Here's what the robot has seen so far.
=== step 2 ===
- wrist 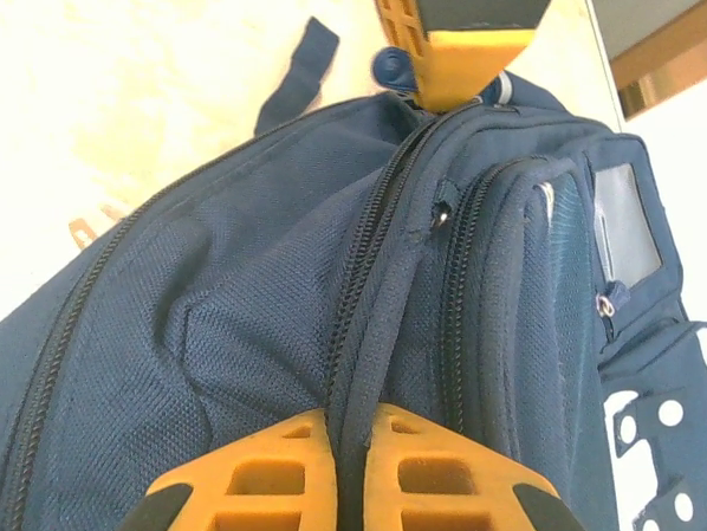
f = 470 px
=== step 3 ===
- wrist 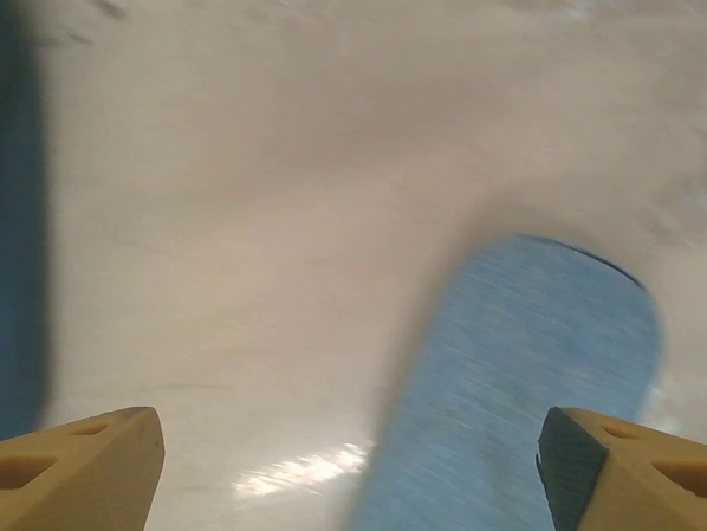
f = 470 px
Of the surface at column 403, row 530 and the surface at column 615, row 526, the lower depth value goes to the surface at column 615, row 526.
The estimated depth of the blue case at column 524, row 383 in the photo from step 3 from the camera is 154 millimeters.
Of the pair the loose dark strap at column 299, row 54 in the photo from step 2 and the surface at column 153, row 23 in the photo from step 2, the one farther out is the loose dark strap at column 299, row 54 in the photo from step 2.
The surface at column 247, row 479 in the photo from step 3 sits 183 millimeters from the camera.
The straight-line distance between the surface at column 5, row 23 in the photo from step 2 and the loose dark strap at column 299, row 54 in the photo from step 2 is 157 millimeters.
